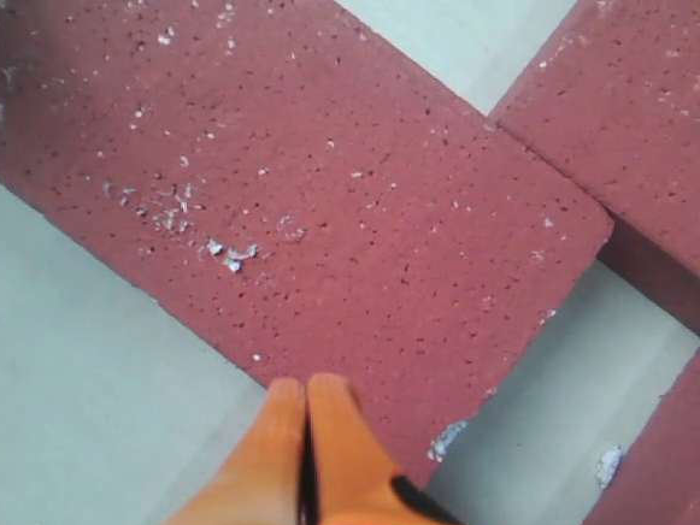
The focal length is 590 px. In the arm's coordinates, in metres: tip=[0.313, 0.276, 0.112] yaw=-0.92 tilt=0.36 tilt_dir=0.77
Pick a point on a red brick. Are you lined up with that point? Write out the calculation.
Red brick: pixel (423, 243)
Going straight down, the gripper lands at: (317, 359)
Offset right in the picture: about 0.035 m
Offset up in the picture: about 0.040 m
Picture right, in the arm's axes = (cos(yaw), sin(yaw)) = (cos(-0.92), sin(-0.92)) = (0.606, -0.796)
Picture up, in the arm's axes = (-sin(yaw), cos(yaw)) = (0.796, 0.606)
Move = offset right * picture right + offset up * picture up = 0.035 * (0.606, -0.796) + 0.040 * (0.796, 0.606) = (0.053, -0.004) m
New position = tip + move = (0.313, 0.276) + (0.053, -0.004) = (0.366, 0.272) m
Distance to move = sqrt(0.053^2 + (-0.004)^2) = 0.053 m
Lined up (within 0.02 m)? 0.053 >= 0.02, so no
